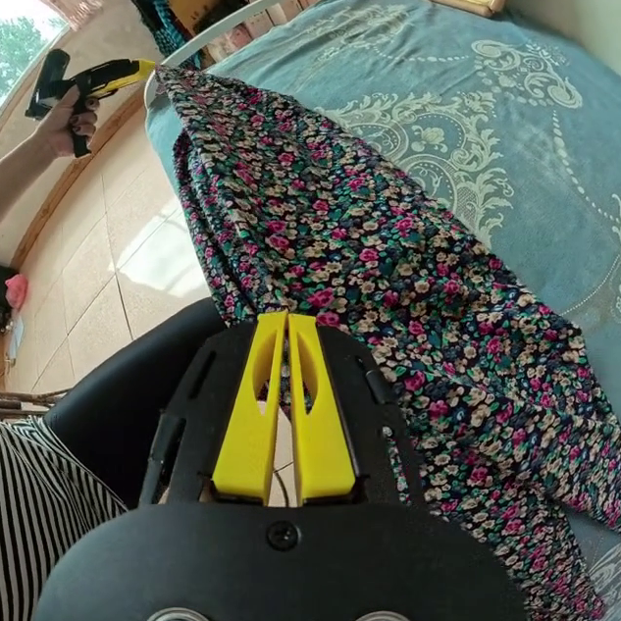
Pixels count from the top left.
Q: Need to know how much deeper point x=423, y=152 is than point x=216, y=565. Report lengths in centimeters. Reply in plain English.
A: Taking point x=216, y=565 as the reference, point x=423, y=152 is farther away by 31.4 cm.
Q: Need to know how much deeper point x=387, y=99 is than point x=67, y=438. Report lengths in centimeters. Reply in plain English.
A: Taking point x=67, y=438 as the reference, point x=387, y=99 is farther away by 12.9 cm.
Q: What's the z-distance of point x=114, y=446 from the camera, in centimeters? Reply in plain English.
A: The distance from the camera to point x=114, y=446 is 27.0 cm.
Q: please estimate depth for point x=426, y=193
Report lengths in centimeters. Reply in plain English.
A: The photo places point x=426, y=193 at a depth of 33.5 cm.
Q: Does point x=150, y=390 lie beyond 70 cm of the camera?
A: no
